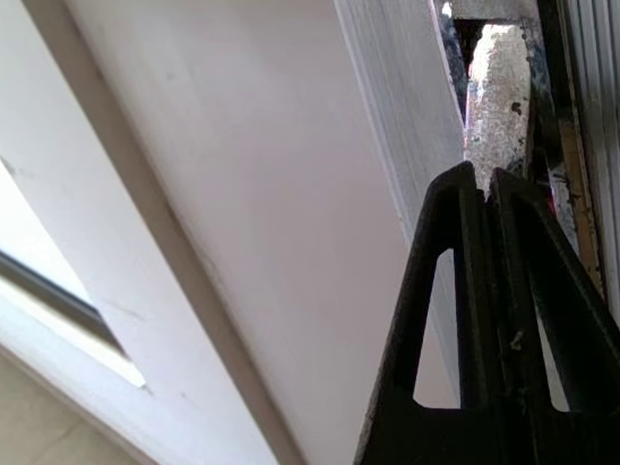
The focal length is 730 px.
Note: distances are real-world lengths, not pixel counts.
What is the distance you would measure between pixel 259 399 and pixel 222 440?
0.267m

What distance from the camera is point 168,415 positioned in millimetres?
1502

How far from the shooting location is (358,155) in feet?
1.825

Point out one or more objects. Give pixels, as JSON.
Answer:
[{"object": "metal latch handle", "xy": [496, 85]}]

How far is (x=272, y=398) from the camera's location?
3.553 ft

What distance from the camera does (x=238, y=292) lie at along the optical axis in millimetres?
910

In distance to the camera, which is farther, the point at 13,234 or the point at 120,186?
the point at 13,234

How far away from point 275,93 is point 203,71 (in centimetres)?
9.6

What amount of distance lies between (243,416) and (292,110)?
2.147ft

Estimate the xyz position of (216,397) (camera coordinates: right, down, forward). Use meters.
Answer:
(-0.136, 0.253, 1.168)

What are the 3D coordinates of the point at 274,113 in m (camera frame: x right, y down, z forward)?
(-0.026, -0.096, 0.608)

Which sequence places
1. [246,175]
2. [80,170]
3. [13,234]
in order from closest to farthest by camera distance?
[246,175] → [80,170] → [13,234]

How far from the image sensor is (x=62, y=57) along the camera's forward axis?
2.629ft

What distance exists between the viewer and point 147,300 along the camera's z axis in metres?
1.087

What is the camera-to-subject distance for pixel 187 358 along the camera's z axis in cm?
114.0

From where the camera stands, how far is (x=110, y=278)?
1148 millimetres

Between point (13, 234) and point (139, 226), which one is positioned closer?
point (139, 226)

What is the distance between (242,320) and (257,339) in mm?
31
